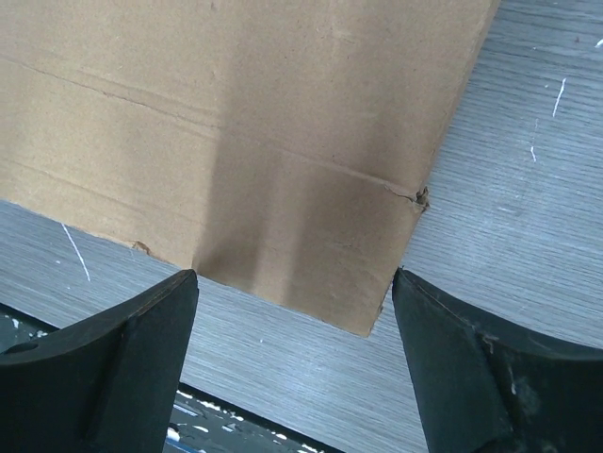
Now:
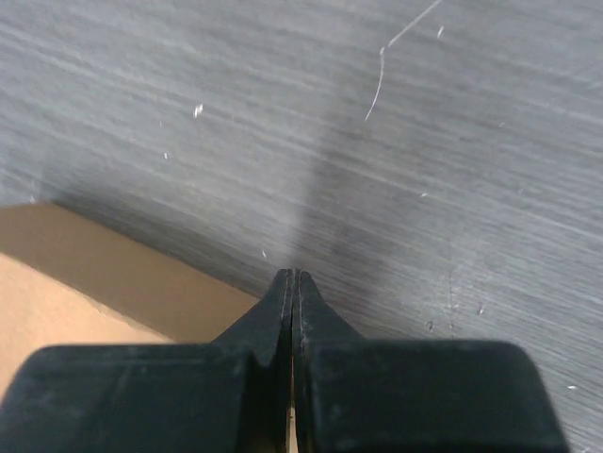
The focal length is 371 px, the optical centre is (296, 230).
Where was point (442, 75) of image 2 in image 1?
out of view
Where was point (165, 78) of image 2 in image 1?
out of view
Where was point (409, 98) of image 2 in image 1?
out of view
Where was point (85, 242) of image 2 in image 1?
out of view
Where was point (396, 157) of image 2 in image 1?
out of view
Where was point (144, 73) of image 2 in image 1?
out of view
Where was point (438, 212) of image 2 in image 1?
out of view
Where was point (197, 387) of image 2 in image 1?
on the gripper
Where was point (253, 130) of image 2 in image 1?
out of view
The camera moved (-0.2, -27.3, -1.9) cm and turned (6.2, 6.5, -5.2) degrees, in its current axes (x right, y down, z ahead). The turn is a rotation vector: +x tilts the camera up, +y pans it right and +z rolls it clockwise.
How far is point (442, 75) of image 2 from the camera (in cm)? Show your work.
Match in image 1: out of view, so can't triangulate
Estimated depth ≈ 15.4 cm
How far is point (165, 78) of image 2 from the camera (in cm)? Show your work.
Match in image 1: out of view, so can't triangulate
Estimated depth ≈ 17.7 cm
